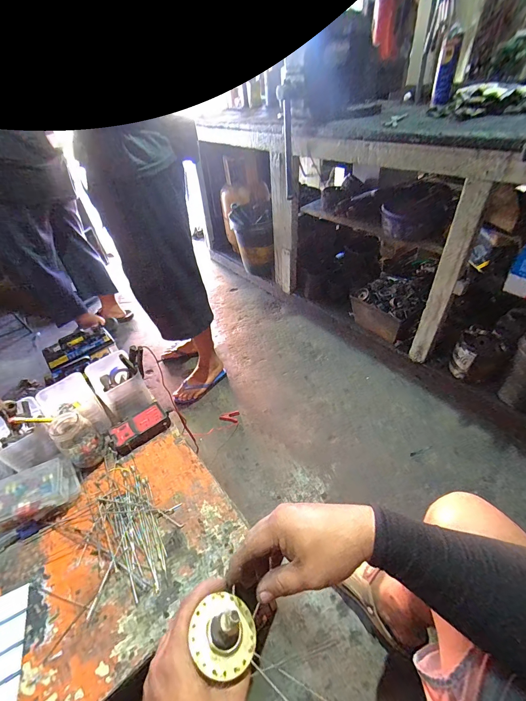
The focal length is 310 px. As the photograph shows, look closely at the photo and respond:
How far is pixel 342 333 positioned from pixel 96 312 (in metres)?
1.281

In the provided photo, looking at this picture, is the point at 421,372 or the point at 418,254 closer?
the point at 421,372

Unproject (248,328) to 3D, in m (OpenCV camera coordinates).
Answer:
(-0.073, -0.114, 1.613)

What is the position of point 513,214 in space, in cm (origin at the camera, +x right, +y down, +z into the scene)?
(65.2, -35.5, 81.0)

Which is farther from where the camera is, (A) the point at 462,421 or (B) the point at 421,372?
(B) the point at 421,372

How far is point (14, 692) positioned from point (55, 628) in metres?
0.060

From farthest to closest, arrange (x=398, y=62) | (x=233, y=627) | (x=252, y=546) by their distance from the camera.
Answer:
(x=398, y=62) → (x=252, y=546) → (x=233, y=627)

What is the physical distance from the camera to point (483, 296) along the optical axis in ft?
3.477

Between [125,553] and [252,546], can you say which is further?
[125,553]

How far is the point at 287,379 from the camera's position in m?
1.344

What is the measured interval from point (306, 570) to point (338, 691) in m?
0.637

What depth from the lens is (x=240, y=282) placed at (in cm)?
196.9

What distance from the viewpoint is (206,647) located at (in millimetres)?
281

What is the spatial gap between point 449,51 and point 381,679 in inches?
72.82

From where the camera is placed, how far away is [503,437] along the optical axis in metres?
1.055

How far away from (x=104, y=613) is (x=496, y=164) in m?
1.167

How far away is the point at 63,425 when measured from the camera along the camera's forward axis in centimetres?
55.9

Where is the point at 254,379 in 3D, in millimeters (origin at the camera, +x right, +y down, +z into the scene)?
(-39, 124, 1346)

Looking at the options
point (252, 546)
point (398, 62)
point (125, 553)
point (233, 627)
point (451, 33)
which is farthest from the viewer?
point (398, 62)

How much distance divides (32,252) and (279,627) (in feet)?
4.960

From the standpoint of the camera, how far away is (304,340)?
152.0 centimetres

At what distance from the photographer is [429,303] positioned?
1.086 meters

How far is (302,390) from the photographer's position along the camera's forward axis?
1.280 metres
